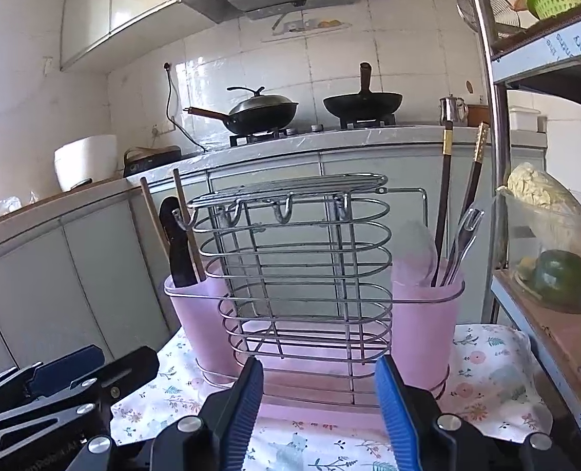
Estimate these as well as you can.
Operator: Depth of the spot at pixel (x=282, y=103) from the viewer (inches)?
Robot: Around 46.7 inches
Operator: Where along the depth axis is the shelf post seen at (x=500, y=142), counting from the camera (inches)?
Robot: Around 17.2 inches
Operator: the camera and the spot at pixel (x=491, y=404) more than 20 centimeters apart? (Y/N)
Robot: Y
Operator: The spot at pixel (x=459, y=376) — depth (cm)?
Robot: Around 29.7 centimeters
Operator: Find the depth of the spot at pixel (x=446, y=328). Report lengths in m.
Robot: Around 0.218 meters
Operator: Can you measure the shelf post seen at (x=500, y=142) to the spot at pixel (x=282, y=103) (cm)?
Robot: Around 91.5 centimeters
